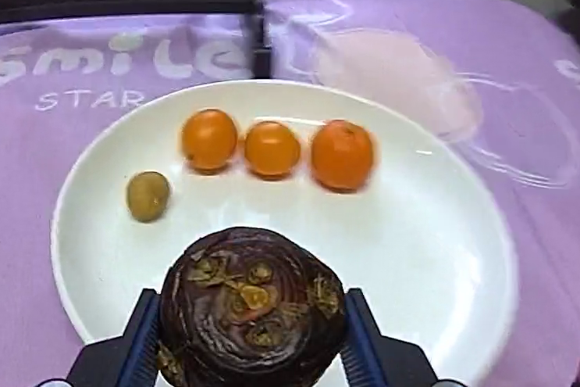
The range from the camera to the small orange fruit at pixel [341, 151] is 0.292m.
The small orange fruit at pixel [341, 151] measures 0.040m across.
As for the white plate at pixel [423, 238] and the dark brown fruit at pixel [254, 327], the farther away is the white plate.
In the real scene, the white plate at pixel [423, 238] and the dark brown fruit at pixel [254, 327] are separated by 0.215m, point to point.
